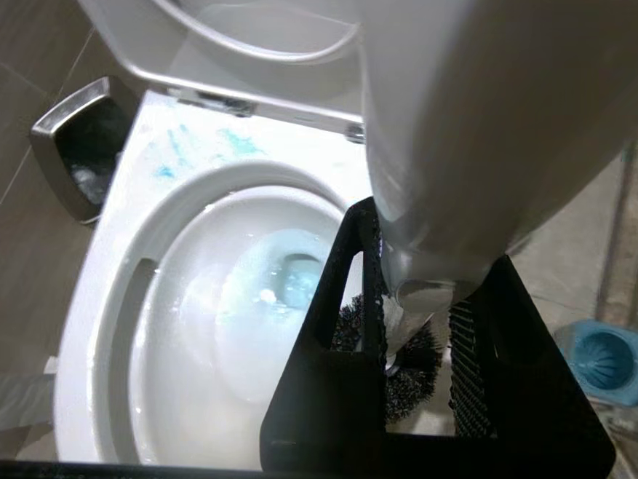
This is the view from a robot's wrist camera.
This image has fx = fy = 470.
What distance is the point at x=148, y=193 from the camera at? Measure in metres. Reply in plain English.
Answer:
The distance from the camera to the point at x=148, y=193 is 0.560 m.
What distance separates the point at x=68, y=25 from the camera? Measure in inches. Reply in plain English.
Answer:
From the lens, the point at x=68, y=25 is about 31.8 in away.
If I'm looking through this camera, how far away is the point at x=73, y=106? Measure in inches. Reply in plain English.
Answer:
Relative to the camera, the point at x=73, y=106 sits at a depth of 30.8 in.
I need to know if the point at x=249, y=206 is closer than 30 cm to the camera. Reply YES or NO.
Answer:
NO
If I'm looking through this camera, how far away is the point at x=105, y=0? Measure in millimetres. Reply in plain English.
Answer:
Along the camera's viewing axis, the point at x=105, y=0 is 456 mm out.
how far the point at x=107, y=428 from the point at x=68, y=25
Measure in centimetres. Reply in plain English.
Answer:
distance from the point at x=107, y=428 to the point at x=68, y=25 is roughly 65.1 cm
